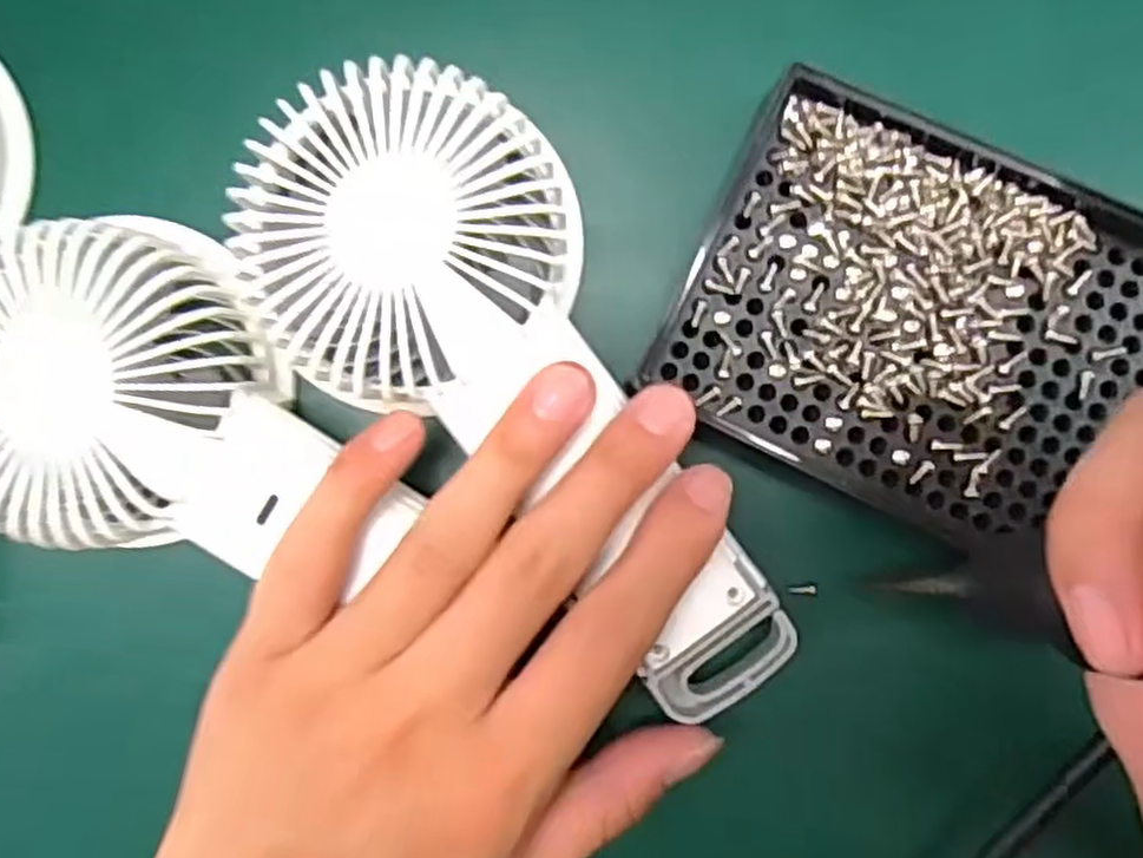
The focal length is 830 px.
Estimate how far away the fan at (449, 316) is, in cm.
21.1
